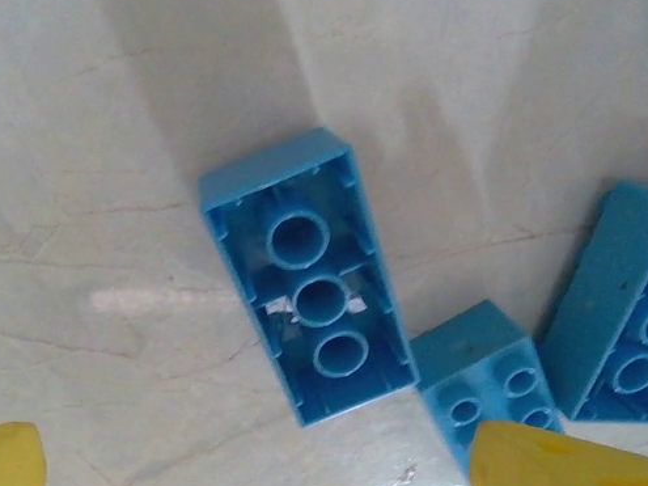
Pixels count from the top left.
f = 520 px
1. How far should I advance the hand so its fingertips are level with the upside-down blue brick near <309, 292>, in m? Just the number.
0.035
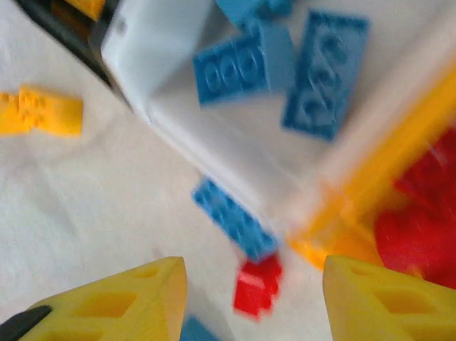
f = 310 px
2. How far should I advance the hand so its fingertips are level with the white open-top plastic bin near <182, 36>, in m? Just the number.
0.114
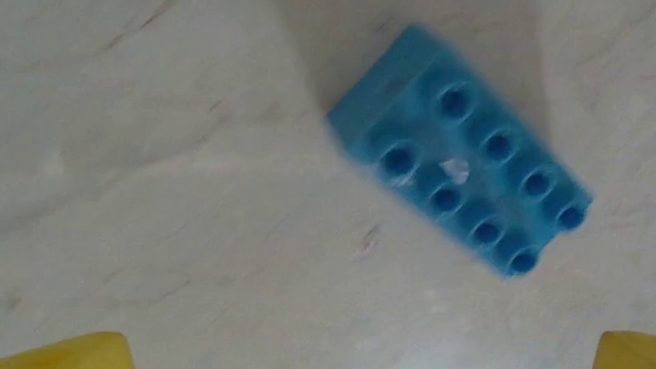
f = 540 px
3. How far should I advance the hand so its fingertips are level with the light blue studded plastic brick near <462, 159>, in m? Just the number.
0.038
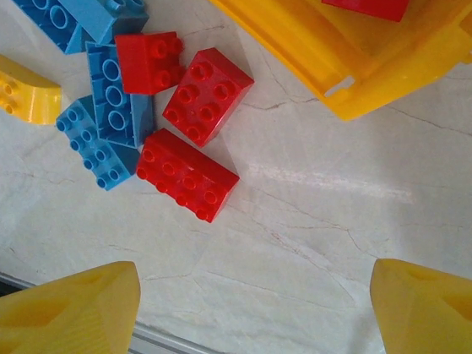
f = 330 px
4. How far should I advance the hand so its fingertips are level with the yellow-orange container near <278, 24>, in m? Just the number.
0.075
